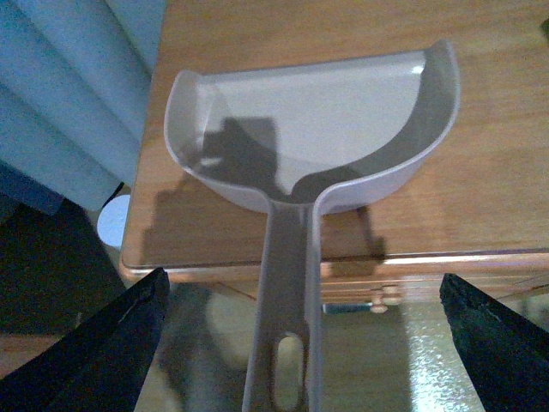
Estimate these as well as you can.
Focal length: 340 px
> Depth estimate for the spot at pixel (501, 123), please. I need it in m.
0.263
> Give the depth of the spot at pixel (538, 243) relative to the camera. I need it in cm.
22.5
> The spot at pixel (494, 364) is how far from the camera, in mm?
80
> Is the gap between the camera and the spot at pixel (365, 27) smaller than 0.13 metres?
no
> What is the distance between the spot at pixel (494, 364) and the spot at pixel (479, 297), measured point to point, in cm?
1.5
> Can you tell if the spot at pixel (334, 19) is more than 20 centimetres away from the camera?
yes
